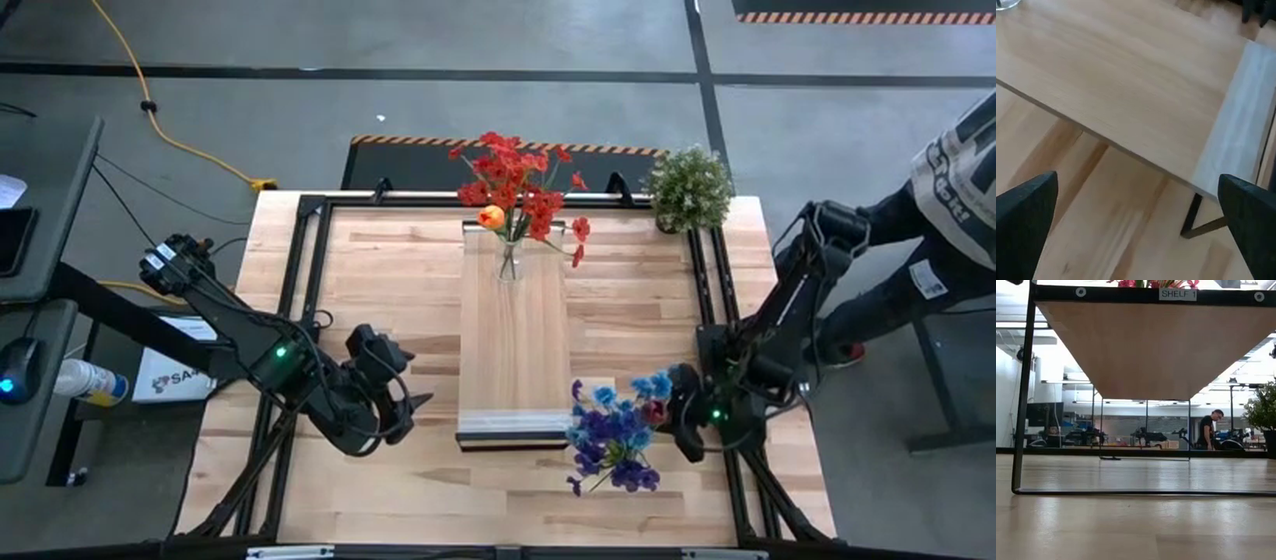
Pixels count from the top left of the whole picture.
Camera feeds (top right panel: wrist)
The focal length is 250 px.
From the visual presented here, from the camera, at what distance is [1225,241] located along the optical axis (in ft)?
1.08

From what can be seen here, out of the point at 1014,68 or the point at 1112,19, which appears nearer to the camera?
the point at 1014,68

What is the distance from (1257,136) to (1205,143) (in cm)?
5.1

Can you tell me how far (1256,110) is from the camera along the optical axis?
0.25 m

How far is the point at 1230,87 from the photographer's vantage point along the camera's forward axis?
0.26 metres

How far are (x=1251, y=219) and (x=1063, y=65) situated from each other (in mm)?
208

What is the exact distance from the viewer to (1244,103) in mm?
251

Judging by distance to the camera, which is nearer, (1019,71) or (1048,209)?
(1048,209)

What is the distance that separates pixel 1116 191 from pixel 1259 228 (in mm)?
263

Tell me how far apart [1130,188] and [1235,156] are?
0.523 ft

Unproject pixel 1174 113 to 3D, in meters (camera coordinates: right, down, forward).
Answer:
(0.035, -0.024, 0.233)

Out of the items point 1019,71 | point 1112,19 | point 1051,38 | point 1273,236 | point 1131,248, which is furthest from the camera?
point 1131,248

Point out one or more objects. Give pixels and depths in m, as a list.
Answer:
- pale end strip (1242,117): 0.242 m

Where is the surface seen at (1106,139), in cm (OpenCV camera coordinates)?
(-2.6, 0.0, 21.6)

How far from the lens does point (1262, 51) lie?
0.29 m

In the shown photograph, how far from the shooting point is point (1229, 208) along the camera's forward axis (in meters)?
0.10

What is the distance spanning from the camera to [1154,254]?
308 millimetres

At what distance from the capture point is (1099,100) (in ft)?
0.74
